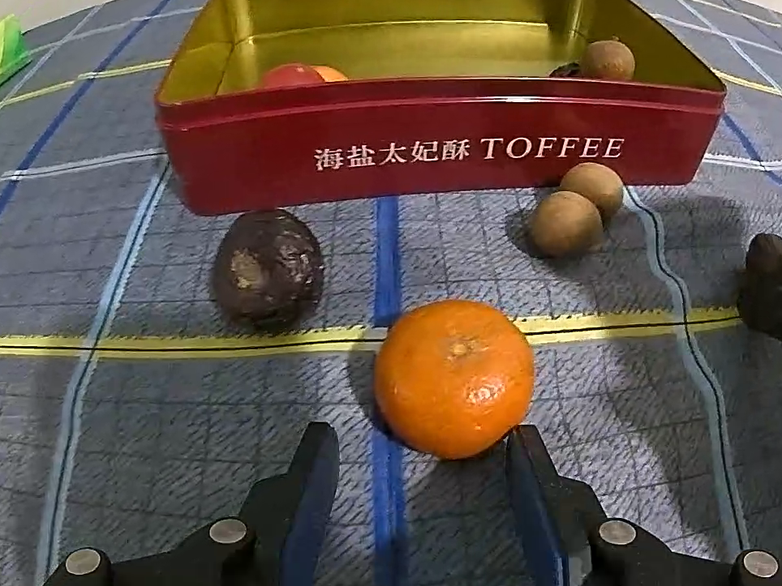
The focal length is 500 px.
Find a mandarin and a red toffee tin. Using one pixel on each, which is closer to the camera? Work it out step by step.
Mandarin: pixel (454, 379), depth ≈ 11.7 cm
Red toffee tin: pixel (442, 148), depth ≈ 17.9 cm
Depths: 11.7 < 17.9
Answer: mandarin
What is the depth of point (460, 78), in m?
0.156
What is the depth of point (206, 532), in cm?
7.3
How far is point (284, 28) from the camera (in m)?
0.285
